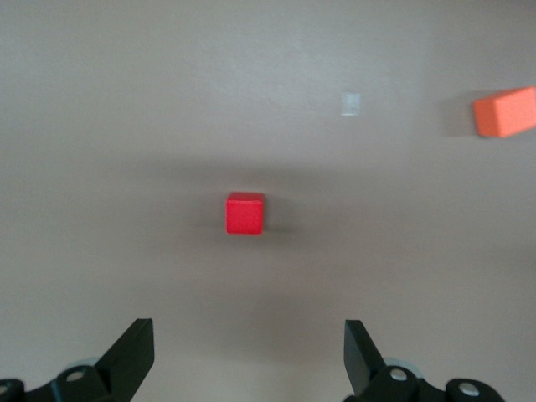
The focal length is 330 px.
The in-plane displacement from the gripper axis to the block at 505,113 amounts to 301 millimeters right and 154 millimeters up.
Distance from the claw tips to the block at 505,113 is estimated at 420 millimeters.
